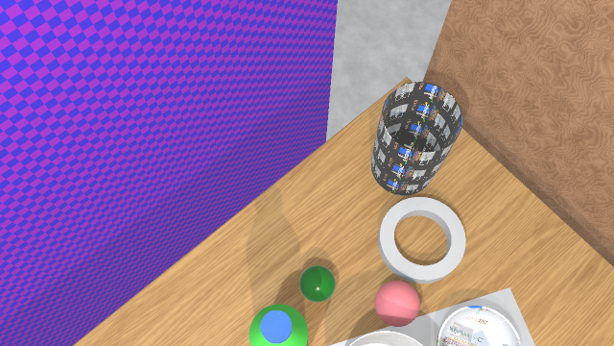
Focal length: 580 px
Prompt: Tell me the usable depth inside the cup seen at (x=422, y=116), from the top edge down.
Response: approx. 14.6 centimetres

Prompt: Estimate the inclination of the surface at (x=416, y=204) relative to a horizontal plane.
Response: approx. 0 deg

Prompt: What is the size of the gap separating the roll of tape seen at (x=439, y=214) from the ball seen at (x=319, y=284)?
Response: approx. 7.3 centimetres

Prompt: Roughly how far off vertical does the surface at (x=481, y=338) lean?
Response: approx. 90 deg

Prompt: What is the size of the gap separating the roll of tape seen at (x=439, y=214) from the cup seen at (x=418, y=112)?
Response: approx. 1.1 centimetres

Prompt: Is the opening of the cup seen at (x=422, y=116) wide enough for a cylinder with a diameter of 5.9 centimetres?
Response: yes

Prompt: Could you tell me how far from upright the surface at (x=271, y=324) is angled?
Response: approx. 90 deg

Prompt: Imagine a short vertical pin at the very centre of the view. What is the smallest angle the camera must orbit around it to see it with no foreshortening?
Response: approx. 68 deg

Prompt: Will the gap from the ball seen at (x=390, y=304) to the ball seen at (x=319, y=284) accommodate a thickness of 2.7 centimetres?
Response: yes

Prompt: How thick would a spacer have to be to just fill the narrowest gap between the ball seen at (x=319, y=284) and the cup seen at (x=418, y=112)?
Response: approx. 14.4 centimetres

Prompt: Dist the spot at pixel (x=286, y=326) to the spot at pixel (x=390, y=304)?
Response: approx. 19.3 centimetres

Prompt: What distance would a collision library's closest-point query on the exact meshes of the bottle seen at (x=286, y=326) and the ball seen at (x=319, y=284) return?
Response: approx. 3.3 centimetres

